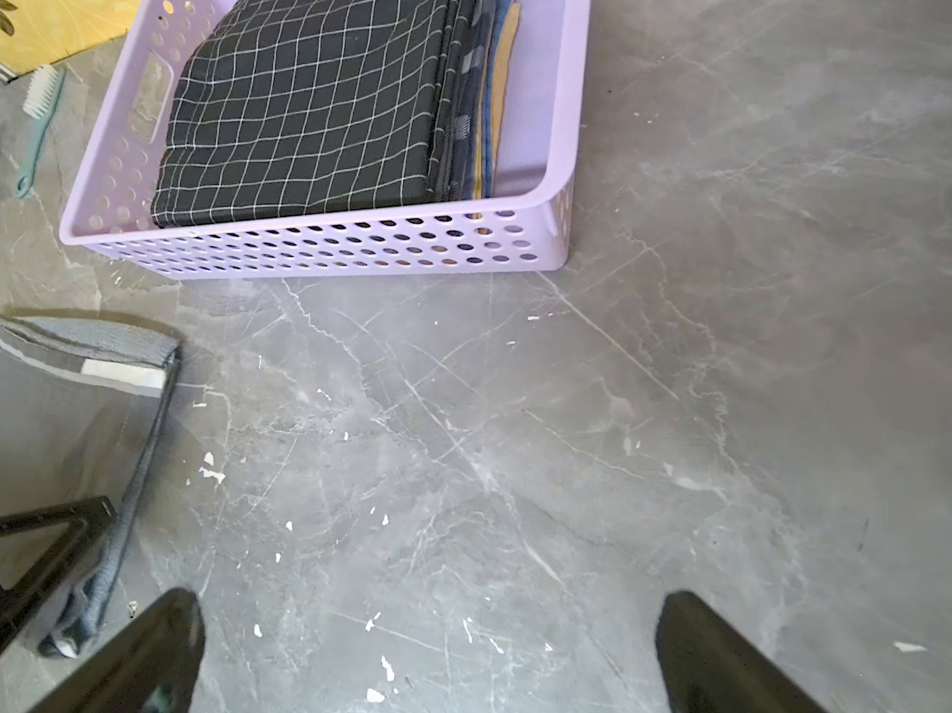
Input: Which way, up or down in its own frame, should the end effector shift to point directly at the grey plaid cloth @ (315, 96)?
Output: In the gripper's own frame, pointing straight at the grey plaid cloth @ (315, 96) requires the gripper to move up.
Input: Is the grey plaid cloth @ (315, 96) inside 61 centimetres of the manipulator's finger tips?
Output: Yep.
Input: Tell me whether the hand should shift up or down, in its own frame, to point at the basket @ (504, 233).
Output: In gripper coordinates, pointing straight at the basket @ (504, 233) requires the gripper to move up.
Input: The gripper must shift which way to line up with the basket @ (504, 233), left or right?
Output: Relative to the end effector, the basket falls on the right.
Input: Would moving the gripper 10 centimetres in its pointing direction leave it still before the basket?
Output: Yep.
